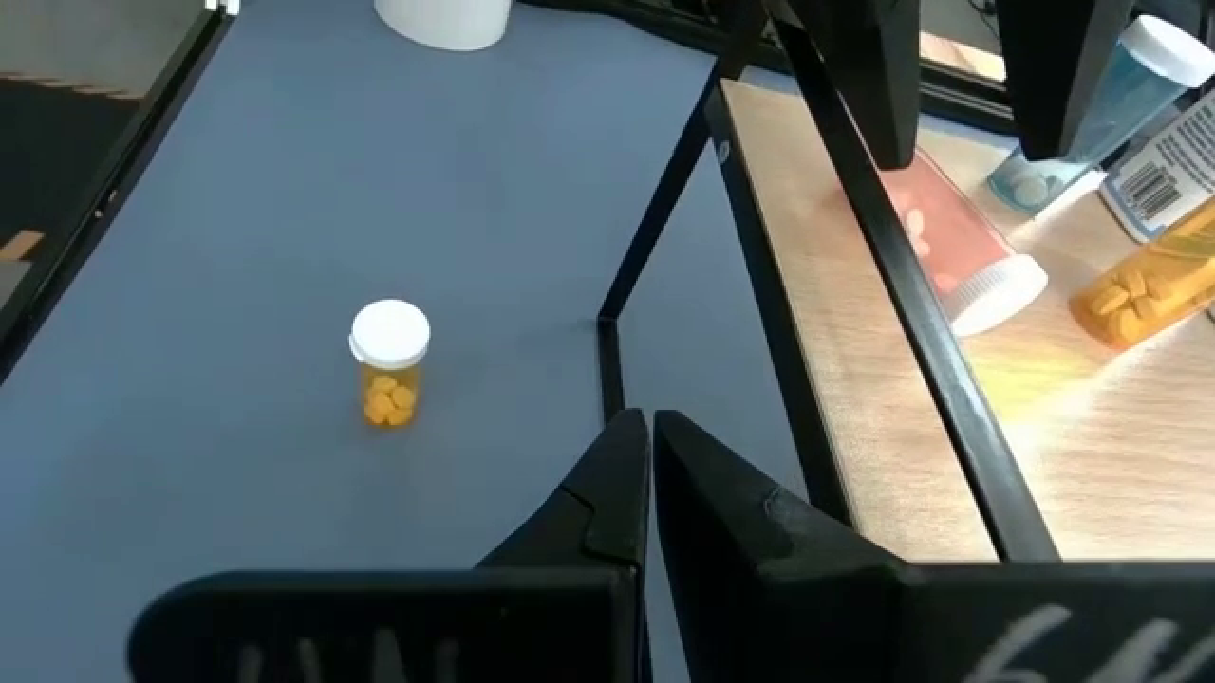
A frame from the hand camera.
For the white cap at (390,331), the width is 2.7 cm.
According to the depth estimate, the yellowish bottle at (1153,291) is 17.3 cm from the camera.
